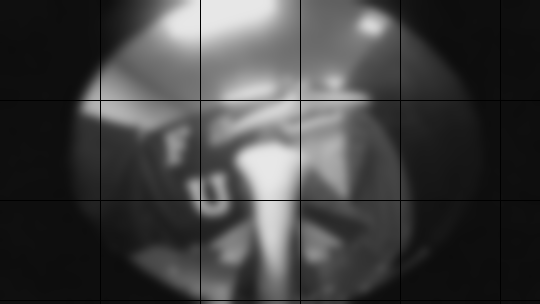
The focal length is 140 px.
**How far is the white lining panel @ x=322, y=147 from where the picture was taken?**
10.5 in

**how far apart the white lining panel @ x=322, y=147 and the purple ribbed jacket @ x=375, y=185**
5.8 in

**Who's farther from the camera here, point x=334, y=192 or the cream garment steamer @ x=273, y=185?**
point x=334, y=192

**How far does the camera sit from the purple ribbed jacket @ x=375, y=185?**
8.7 in

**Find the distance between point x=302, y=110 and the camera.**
11.5 in

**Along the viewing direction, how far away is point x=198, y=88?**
75.7 in

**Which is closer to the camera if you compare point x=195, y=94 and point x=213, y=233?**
point x=213, y=233

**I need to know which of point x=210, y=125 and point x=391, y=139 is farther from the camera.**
point x=210, y=125

